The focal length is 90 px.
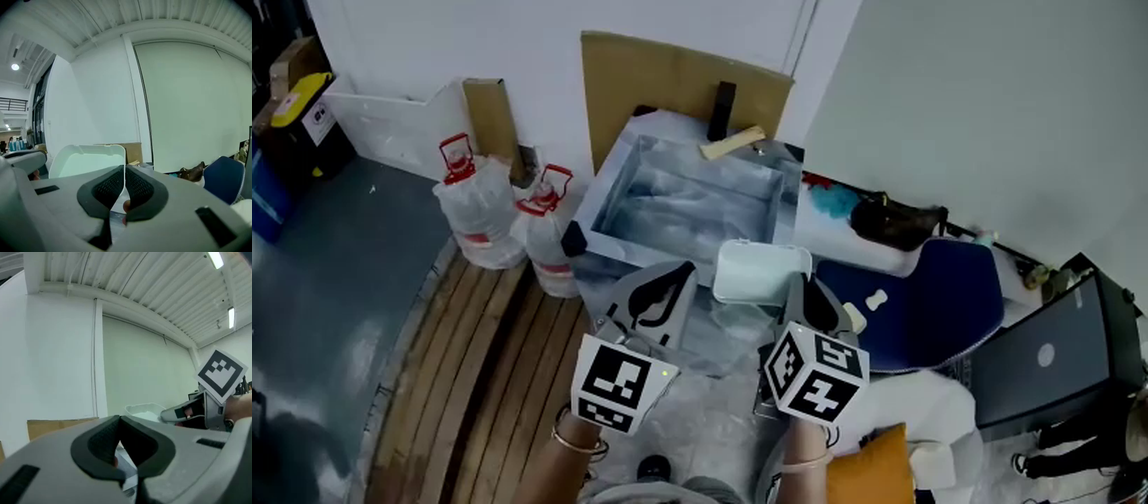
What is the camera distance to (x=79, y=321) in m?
0.880

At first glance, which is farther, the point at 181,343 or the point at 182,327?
the point at 181,343

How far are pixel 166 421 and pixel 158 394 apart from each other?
4.592 ft

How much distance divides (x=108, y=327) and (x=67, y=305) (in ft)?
2.457

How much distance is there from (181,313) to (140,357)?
203.1 cm

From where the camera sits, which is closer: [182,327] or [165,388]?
[165,388]

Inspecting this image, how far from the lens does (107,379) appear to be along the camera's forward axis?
1082 millimetres

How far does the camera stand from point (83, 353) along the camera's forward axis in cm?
81.2

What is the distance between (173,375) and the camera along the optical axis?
1.978 meters

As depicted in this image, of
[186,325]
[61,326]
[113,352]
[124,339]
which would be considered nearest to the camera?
[61,326]

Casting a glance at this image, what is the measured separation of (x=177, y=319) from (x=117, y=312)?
6.608 ft

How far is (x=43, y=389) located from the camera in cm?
53.7

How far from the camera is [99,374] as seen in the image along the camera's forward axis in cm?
81.2

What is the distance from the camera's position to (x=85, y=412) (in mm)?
678

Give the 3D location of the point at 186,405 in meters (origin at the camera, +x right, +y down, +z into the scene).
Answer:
(0.117, 0.053, 0.145)

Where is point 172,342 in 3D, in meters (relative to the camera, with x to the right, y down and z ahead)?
(1.596, -1.183, 2.608)

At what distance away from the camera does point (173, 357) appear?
2.279 meters

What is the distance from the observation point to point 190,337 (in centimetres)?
310.5

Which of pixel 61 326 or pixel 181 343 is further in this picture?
pixel 181 343

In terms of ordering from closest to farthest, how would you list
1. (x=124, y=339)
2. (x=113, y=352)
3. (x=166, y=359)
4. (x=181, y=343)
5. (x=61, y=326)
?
(x=61, y=326)
(x=113, y=352)
(x=124, y=339)
(x=166, y=359)
(x=181, y=343)

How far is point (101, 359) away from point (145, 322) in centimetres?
164.7

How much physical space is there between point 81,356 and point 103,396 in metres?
0.463

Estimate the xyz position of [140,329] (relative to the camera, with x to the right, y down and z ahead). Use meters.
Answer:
(0.341, -1.119, 1.817)
